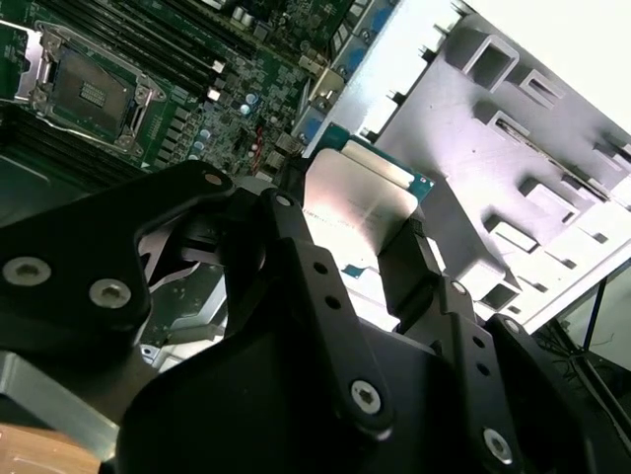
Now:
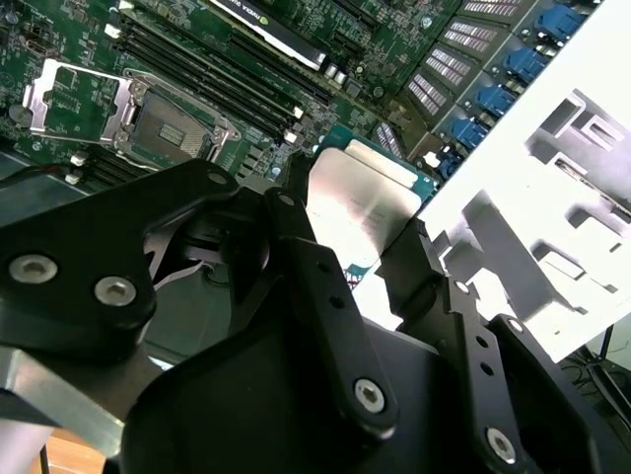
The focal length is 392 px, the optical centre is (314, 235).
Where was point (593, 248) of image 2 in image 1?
[545, 218]
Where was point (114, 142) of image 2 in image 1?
[33, 103]
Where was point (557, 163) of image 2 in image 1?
[498, 123]
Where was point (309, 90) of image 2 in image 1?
[230, 43]
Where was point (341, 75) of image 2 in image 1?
[248, 17]
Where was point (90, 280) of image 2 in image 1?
on the gripper
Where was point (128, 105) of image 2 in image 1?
[42, 61]
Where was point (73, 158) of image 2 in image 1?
out of view
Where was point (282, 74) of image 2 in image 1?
[202, 27]
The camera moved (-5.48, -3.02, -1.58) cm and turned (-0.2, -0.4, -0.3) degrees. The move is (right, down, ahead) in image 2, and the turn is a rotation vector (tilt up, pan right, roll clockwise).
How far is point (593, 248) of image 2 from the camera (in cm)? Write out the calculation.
In image 1: (545, 218)
Lens distortion: small
Without the rotation = (545, 218) rotated by (0.2, 0.4, 0.3) degrees = (549, 218)
Disparity in x = 549 - 593 = -44 px
Pixels from centre = 549 - 314 = 235 px
Depth = (focal length * move right - pixels from centre * move ahead) / disparity = (392 * (-5.48) - 235 * (-1.58)) / (-44) = (-2148.16 - (-371.3)) / (-44) = -1776.86 / (-44) = 40.4 cm
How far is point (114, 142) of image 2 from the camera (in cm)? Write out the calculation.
In image 1: (33, 103)
Lens distortion: small
Without the rotation = (33, 103) rotated by (0.2, 0.4, 0.3) degrees = (37, 101)
Disparity in x = 37 - 114 = -77 px
Pixels from centre = 37 - 314 = -277 px
Depth = (focal length * move right - pixels from centre * move ahead) / disparity = (392 * (-5.48) - (-277) * (-1.58)) / (-77) = (-2148.16 - 437.66) / (-77) = -2585.82 / (-77) = 33.6 cm
